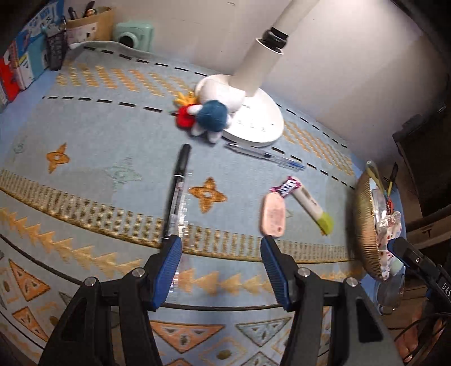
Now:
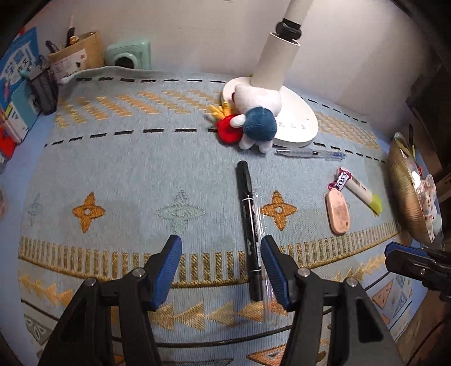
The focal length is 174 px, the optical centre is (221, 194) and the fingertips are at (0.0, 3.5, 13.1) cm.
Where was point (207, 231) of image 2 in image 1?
[137, 194]
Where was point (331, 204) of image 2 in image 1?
[267, 206]
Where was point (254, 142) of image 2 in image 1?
[204, 131]
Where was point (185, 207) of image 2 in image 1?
[127, 170]
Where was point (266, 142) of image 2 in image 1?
[215, 133]
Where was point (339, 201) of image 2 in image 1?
[277, 205]
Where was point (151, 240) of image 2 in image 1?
[94, 189]
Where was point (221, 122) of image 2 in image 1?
[183, 108]
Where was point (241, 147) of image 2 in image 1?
[192, 133]
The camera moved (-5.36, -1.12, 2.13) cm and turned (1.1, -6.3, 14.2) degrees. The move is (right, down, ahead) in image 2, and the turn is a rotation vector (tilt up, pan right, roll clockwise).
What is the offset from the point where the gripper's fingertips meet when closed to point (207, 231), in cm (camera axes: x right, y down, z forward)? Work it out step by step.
Match in image 1: (137, 194)
Lens distortion: too large to triangulate
Depth ~ 15.5 cm
Right of the camera = (x - centre x) * depth / focal length = (207 - 221) * 15.5 / 174 = -1.2 cm
Down from the camera = (y - centre y) * depth / focal length = (231 - 194) * 15.5 / 174 = 3.3 cm
Offset = (right, down, depth) - fingertips = (-1.2, 3.3, 15.5) - (0.0, 3.5, 13.1) = (-1.2, -0.2, 2.4) cm
If I closed now, would that point be between the fingertips? no
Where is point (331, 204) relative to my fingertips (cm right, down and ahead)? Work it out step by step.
Match in image 1: (267, 206)
Lens distortion: too large to triangulate
Depth ~ 18.0 cm
Right of the camera ~ 13.4 cm
Down from the camera ~ 1.3 cm
Offset = (right, down, depth) - fingertips = (13.4, 1.3, 18.0) - (0.0, 3.5, 13.1) = (13.4, -2.2, 4.9) cm
If I closed now, would that point be between the fingertips? no
